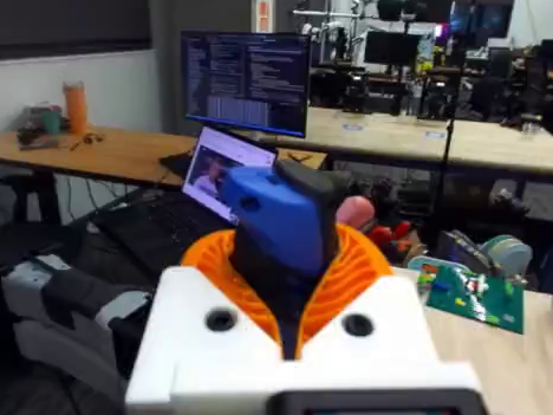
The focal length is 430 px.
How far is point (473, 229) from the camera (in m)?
2.04
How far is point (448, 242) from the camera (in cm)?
111.0
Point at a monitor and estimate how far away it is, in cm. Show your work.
Position in the image: (245, 70)
Endpoints: (242, 127), (245, 33)
Size in pixels = √((245 − 242)² + (127 − 33)²) = 94 px
Physical size ≈ 34.7 cm
Depth = focal length × physical size / size in pixels = 430 × 34.7 / 94 = 158.7 cm
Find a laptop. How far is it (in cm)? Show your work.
Position in the image: (153, 227)
Endpoints: (126, 254), (257, 144)
Size in pixels = √((257 − 126)² + (254 − 144)²) = 171 px
Physical size ≈ 38.6 cm
Depth = focal length × physical size / size in pixels = 430 × 38.6 / 171 = 97.1 cm
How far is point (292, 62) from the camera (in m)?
1.51
